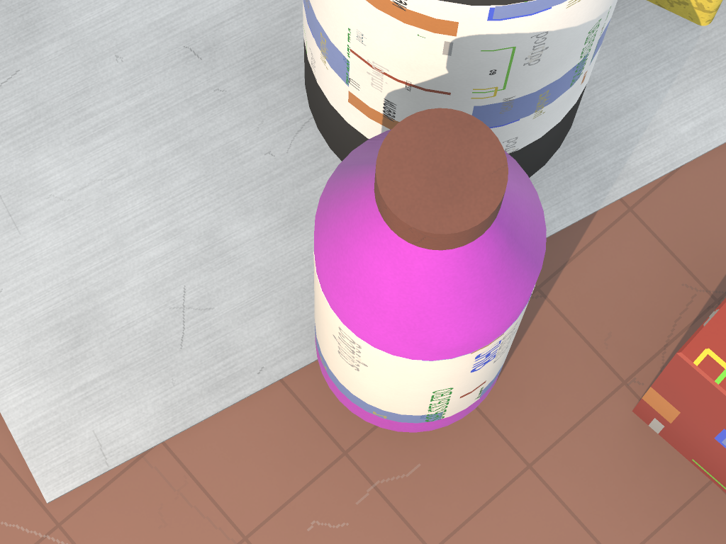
The distance from the camera to the bottle at [423, 270] is 0.46 metres.
In the comparison between the surface at [335, 154] and the surface at [505, 27], the closer to the camera is the surface at [505, 27].
In the real scene, the bottle at [423, 270] and the surface at [358, 79] are separated by 0.09 metres, point to point.
The direct distance between the surface at [397, 119] and the surface at [685, 372] works out to 0.11 metres.
From the surface at [590, 29] to the surface at [335, 154] it is 0.13 metres.
